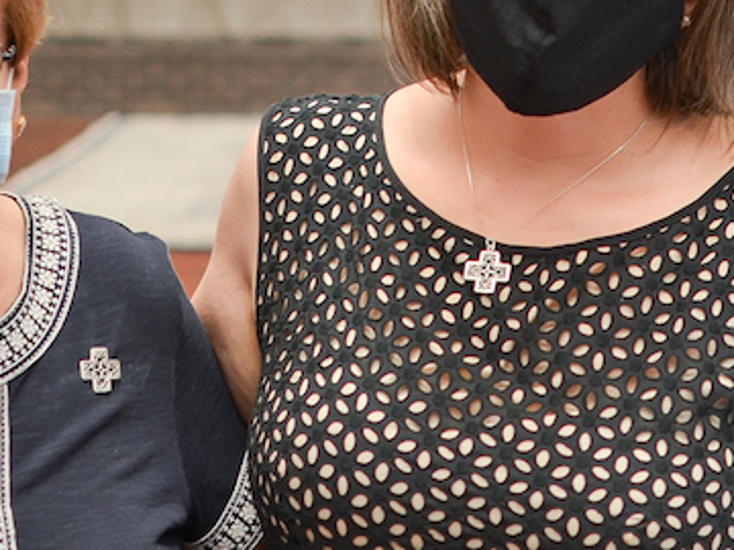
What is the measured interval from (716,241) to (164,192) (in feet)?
20.9

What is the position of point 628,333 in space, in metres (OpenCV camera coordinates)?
(0.22, 0.05, 1.51)

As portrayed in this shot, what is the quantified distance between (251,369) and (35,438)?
9.7 inches

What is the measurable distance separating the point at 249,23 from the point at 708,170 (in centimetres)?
859

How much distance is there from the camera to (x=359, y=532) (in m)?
1.51

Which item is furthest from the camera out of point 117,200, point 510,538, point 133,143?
point 133,143

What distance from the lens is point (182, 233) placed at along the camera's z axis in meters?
7.01

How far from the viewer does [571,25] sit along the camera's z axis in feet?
4.74

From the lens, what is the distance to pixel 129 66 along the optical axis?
10.1 metres

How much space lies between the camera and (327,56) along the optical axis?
9.90 metres

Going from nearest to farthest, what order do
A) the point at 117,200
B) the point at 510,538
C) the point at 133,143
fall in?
the point at 510,538 → the point at 117,200 → the point at 133,143

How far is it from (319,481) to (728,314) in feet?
1.22

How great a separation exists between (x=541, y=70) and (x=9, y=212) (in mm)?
513

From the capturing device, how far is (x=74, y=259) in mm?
1624

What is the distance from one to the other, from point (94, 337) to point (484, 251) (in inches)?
13.6

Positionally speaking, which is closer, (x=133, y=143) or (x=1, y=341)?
(x=1, y=341)

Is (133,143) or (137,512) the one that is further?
(133,143)

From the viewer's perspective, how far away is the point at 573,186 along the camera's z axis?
5.17ft

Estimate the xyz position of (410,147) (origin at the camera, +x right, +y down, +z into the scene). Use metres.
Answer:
(0.04, -0.12, 1.65)

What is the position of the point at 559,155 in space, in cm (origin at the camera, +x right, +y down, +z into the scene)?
(17, -11, 158)

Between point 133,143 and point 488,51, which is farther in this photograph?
point 133,143

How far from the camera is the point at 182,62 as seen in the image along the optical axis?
1009 cm

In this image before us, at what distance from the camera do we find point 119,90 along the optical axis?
10087 millimetres
